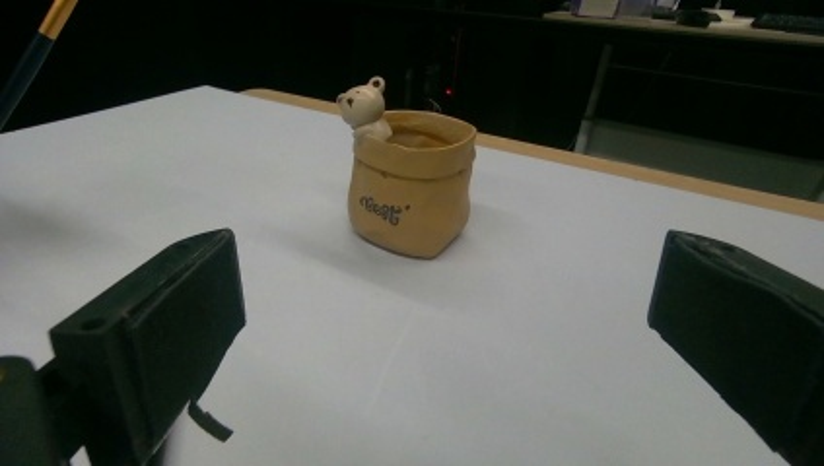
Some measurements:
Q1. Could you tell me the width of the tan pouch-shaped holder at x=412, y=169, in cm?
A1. approx. 7 cm

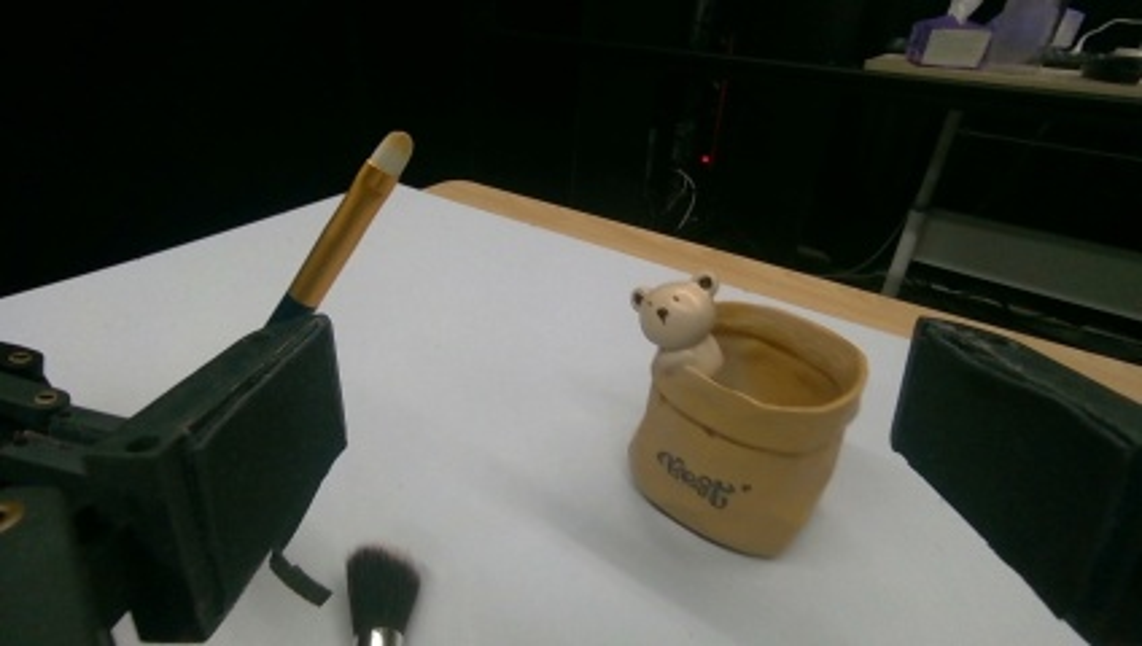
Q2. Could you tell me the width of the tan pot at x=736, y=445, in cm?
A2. approx. 7 cm

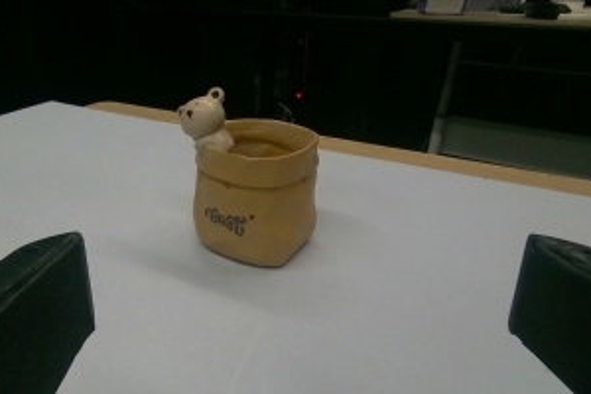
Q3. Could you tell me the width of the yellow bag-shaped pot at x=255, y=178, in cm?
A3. approx. 8 cm

